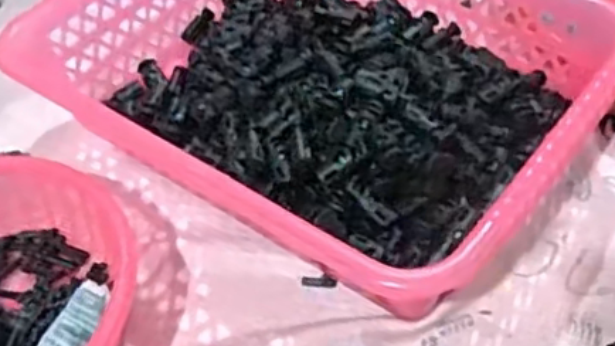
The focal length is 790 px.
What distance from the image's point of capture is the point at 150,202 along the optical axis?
0.452 meters

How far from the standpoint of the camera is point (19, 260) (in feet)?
1.432

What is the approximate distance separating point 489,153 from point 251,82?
13.6cm

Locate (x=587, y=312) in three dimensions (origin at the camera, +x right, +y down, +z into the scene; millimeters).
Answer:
(135, 67, 378)

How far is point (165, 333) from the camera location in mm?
402

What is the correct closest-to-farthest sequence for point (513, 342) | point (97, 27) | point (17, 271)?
point (513, 342) < point (17, 271) < point (97, 27)

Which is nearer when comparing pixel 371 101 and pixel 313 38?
pixel 371 101

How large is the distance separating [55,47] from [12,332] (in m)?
0.173

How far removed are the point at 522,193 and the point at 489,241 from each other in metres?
0.027

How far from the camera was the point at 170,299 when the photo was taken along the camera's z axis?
1.360ft

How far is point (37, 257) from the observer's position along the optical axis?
435 mm

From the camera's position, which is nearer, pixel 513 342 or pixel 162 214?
pixel 513 342

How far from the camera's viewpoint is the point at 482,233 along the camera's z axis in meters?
0.332

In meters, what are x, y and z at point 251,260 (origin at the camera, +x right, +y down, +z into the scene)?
(-0.029, 0.046, 0.421)

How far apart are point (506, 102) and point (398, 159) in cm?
9.0

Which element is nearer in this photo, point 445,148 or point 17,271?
point 445,148

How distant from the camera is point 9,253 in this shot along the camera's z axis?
1.445ft

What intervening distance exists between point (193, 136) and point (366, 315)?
0.463 ft

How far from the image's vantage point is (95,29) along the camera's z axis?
49.4 cm

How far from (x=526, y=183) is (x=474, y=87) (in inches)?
3.97

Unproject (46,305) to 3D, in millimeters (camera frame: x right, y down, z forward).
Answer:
(-132, 67, 407)

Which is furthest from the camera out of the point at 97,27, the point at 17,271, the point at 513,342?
the point at 97,27

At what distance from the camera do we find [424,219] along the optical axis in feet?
1.206
